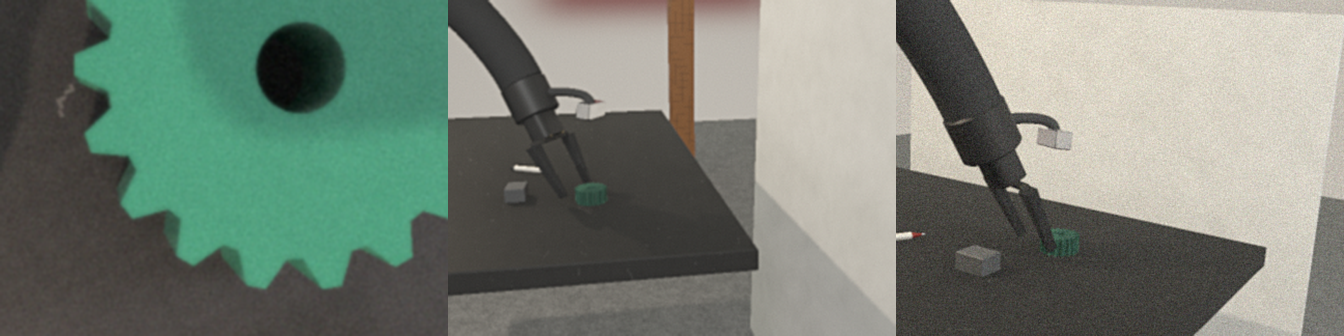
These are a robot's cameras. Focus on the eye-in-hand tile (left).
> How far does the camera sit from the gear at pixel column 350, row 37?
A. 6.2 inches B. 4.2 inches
B.
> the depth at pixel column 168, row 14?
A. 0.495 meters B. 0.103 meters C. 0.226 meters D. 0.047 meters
B.
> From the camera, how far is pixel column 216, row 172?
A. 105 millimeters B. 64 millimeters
A.
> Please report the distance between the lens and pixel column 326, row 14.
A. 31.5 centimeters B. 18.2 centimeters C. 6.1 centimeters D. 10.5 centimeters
D.
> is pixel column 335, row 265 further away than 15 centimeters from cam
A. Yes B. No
B.
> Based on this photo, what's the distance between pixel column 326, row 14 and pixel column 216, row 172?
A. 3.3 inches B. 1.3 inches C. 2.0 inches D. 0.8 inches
D.
